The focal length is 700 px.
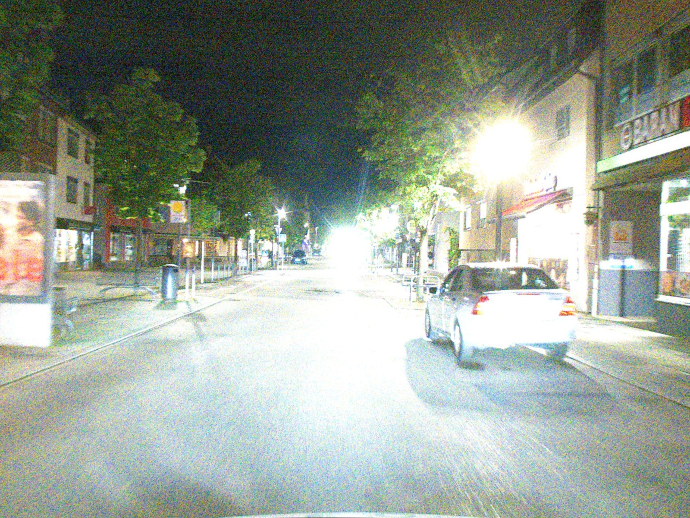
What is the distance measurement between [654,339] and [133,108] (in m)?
17.7

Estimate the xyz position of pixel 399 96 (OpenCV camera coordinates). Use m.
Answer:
(1.77, -5.03, 22.63)

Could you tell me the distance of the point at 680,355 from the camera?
35.5 feet

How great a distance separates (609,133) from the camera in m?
18.8

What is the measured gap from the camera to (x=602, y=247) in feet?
62.5

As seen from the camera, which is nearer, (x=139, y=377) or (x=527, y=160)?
(x=139, y=377)

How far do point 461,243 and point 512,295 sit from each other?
100 feet

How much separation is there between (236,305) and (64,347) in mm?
9514

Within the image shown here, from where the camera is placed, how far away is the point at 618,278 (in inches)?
748

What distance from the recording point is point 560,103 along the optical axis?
22.8m

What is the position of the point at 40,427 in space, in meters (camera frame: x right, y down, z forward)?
(-2.66, 1.40, 6.01)

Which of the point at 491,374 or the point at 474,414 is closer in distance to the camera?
the point at 474,414

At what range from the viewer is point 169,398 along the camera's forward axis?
23.9 ft

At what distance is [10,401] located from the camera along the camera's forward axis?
7.03 meters

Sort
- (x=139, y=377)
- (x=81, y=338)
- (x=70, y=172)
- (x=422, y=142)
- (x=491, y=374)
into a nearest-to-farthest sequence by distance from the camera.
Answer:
(x=139, y=377) < (x=491, y=374) < (x=81, y=338) < (x=422, y=142) < (x=70, y=172)

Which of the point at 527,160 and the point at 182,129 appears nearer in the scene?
the point at 182,129

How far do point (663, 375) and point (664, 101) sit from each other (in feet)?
30.1

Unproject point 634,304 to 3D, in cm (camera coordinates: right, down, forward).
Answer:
(779, 117, 1900)

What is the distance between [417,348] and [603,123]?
1054 centimetres

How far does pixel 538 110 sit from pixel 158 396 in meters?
20.8

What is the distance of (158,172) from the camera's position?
2194 cm

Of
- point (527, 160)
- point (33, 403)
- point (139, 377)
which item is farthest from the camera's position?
point (527, 160)

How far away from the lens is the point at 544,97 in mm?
24392
